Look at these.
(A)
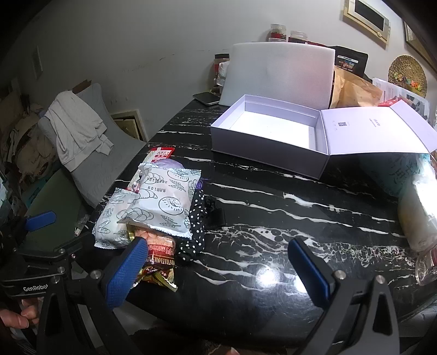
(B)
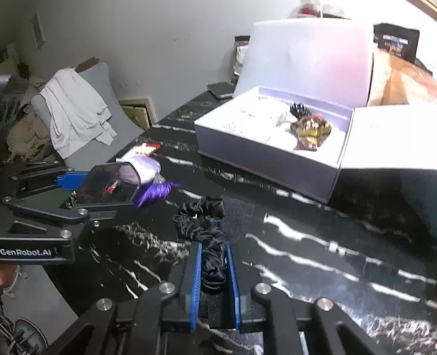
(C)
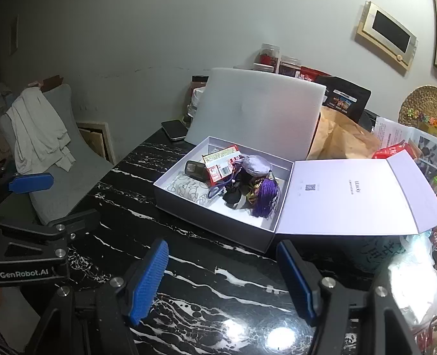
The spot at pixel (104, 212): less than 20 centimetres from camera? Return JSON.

{"estimate": false}

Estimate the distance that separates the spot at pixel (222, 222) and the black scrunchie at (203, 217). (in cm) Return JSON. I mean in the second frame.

{"estimate_cm": 1.5}

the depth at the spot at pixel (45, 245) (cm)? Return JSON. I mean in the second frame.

{"estimate_cm": 7.7}

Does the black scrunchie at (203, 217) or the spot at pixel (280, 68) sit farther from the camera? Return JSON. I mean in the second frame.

{"estimate": "spot at pixel (280, 68)"}

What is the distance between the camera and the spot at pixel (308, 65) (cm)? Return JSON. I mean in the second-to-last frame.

{"estimate_cm": 37.5}

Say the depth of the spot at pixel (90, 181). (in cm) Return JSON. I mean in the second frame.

{"estimate_cm": 15.2}

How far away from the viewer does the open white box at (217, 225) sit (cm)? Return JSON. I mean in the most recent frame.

{"estimate_cm": 32.0}

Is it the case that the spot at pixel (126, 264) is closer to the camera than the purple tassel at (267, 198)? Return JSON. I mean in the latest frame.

{"estimate": true}

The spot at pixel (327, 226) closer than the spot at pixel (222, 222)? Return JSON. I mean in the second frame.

{"estimate": false}

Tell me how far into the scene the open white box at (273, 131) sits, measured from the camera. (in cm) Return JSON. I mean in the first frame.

{"estimate_cm": 38.2}

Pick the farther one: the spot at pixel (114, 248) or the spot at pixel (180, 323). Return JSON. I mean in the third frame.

{"estimate": "spot at pixel (114, 248)"}

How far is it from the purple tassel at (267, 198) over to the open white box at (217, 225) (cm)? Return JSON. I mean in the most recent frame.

{"estimate_cm": 11.1}

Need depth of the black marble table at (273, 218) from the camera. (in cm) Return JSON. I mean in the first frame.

{"estimate_cm": 23.6}

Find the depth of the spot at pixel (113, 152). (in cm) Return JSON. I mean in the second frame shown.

{"estimate_cm": 91.1}

